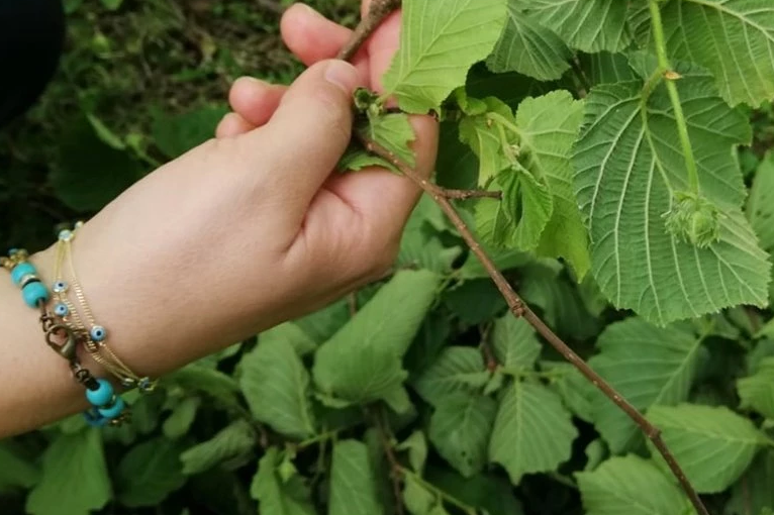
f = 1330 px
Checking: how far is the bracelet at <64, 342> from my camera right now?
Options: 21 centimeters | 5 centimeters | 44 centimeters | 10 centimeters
44 centimeters
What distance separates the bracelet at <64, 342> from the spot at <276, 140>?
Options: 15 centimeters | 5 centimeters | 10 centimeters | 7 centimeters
10 centimeters
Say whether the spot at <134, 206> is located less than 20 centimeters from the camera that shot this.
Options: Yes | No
No
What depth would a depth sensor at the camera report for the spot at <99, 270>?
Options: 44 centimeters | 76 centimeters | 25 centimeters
44 centimeters
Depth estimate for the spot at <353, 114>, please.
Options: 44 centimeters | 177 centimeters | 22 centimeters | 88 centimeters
44 centimeters
